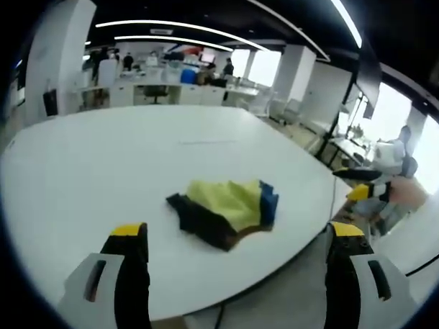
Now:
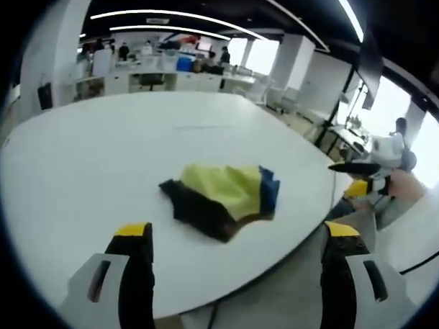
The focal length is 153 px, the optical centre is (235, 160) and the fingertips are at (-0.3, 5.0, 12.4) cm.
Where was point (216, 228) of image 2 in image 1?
[219, 239]
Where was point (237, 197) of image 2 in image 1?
[239, 210]
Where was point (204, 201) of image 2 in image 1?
[208, 214]
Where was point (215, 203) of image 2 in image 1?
[218, 216]
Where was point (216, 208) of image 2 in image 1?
[219, 220]
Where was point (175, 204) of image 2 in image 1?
[181, 216]
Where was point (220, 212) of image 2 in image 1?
[222, 224]
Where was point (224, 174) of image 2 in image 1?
[227, 189]
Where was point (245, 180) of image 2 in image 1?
[246, 194]
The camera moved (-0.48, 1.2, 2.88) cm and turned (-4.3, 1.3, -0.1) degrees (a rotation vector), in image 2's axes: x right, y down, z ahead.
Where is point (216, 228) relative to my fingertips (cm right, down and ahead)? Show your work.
Same point in image 1: (219, 239)
Lens distortion: small
With the camera's turn undone = (219, 239) rotated by (4.3, -1.3, 0.1) degrees = (216, 225)
Shift in y = 225 − 228 = -3 px, too small to triangulate
Depth by eye ≈ 28.1 cm
Right of the camera ≈ -3.8 cm
Down from the camera ≈ 13.7 cm
From the fingertips = (right, down, depth) − fingertips = (-3.8, 13.7, 28.1) − (-0.3, 5.0, 12.4) = (-3.5, 8.7, 15.7) cm
Is that point where the fingertips would close? no
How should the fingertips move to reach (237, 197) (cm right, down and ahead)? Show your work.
Same point in image 1: (239, 210)
Lens distortion: small
With the camera's turn undone = (239, 210) rotated by (4.3, -1.3, 0.1) degrees = (235, 198)
Shift in x = 235 − 237 = -2 px, too small to triangulate
Depth by eye ≈ 31.8 cm
Right of the camera ≈ 0.5 cm
Down from the camera ≈ 8.0 cm
From the fingertips = (right, down, depth) − fingertips = (0.5, 8.0, 31.8) − (-0.3, 5.0, 12.4) = (0.8, 3.0, 19.4) cm
Is that point where the fingertips would close? no
